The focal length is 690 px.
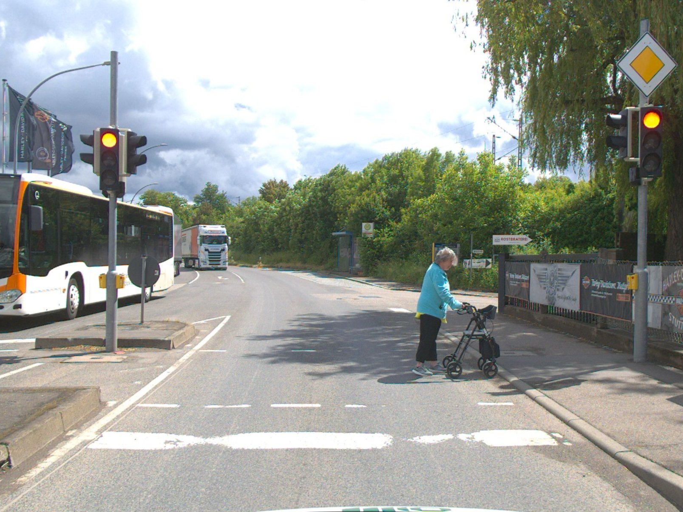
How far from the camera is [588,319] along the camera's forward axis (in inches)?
504

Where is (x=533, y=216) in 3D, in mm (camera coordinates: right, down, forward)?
(10652, -2076, 37941)

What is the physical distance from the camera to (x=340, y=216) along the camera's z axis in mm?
56350

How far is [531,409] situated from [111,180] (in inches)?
260

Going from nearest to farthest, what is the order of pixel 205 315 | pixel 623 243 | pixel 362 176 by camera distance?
pixel 205 315 → pixel 623 243 → pixel 362 176

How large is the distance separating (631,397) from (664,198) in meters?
15.4

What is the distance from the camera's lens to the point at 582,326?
11857mm

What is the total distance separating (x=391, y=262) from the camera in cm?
4394

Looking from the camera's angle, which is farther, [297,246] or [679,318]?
[297,246]

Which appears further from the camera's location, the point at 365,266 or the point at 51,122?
the point at 365,266

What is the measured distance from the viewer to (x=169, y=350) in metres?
10.5

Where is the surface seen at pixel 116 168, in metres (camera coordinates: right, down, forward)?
(-3.25, -1.21, 10.05)

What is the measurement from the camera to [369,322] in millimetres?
15041

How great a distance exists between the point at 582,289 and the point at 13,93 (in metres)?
25.3

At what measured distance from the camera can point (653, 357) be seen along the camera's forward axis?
9.18m

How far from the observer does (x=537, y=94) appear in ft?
51.0

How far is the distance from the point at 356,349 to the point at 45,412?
574 cm

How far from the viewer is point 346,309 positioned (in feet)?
61.1

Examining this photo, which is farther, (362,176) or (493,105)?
(362,176)

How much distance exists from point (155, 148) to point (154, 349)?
165 feet

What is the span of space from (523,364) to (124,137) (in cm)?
663

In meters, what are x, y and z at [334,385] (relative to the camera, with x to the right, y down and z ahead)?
(-0.08, 1.44, 8.00)

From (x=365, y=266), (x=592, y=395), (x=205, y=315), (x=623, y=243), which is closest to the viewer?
(x=592, y=395)
